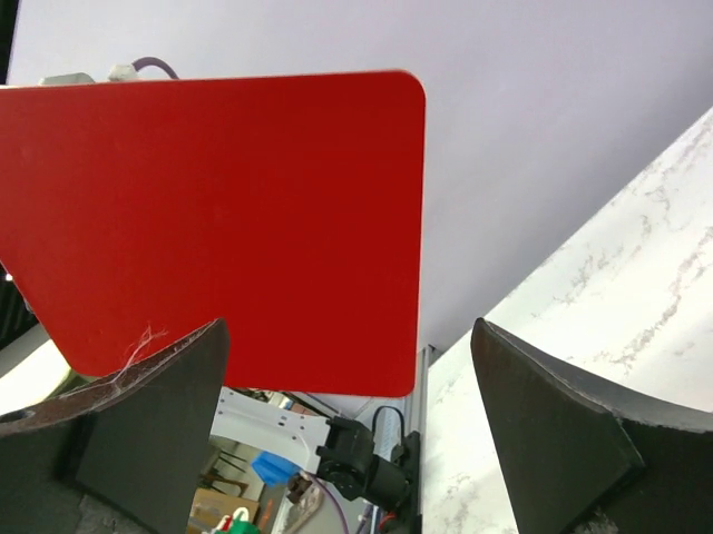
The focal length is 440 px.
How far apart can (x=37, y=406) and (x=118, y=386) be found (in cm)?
1.4

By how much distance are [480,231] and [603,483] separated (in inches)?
27.73

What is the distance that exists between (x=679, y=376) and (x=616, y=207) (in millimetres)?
298

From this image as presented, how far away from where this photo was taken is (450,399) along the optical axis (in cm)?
69.2

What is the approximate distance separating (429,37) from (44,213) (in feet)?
1.827

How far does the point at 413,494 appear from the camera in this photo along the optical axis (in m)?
0.608

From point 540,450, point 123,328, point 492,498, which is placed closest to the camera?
point 540,450

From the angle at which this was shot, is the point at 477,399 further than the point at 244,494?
No

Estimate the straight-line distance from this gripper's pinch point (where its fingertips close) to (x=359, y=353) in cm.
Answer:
11.9

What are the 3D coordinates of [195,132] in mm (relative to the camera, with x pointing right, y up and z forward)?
(-73, 63, 200)

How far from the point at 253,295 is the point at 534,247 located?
2.021ft

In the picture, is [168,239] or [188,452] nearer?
[188,452]

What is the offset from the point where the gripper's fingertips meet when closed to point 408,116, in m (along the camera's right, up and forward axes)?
(0.025, 0.085, 0.035)

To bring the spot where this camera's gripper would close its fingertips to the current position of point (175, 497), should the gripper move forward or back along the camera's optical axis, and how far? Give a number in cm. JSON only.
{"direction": "back", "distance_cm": 4.4}

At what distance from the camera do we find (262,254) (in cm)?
23.1

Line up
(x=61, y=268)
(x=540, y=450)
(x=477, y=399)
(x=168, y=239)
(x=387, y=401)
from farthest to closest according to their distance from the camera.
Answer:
(x=387, y=401)
(x=477, y=399)
(x=61, y=268)
(x=168, y=239)
(x=540, y=450)

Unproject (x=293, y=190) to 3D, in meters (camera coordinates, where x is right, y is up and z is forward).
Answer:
(-0.029, 0.037, 0.209)

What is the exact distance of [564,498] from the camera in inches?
3.34

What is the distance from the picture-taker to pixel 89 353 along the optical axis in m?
0.293

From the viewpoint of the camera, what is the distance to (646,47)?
578 millimetres

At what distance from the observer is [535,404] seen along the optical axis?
0.098 meters

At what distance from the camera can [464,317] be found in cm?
83.9

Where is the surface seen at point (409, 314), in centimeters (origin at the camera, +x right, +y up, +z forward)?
(3.1, -2.6, 24.3)

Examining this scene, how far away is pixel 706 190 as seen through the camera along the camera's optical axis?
47.5cm

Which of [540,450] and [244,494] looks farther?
[244,494]

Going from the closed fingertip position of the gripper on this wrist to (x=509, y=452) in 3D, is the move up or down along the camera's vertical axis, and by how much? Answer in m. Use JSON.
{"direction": "down", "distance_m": 0.028}

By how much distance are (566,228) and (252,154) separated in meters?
0.650
